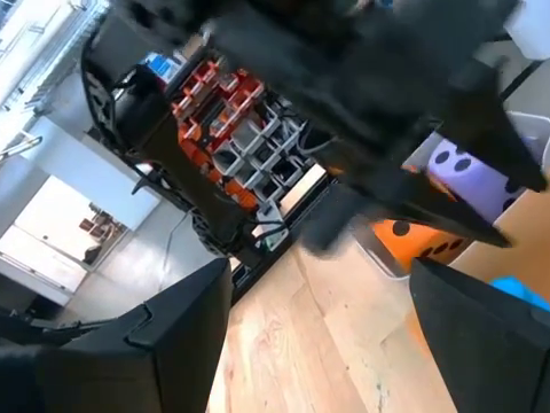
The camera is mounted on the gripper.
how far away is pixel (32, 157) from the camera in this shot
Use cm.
approximately 498.0 cm
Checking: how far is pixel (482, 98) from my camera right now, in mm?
approximately 197 mm
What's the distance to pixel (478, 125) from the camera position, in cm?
approximately 20.6 cm
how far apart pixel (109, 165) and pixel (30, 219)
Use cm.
approximately 134.1 cm
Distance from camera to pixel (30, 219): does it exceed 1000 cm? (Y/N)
N
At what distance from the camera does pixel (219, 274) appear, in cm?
approximately 9.2 cm
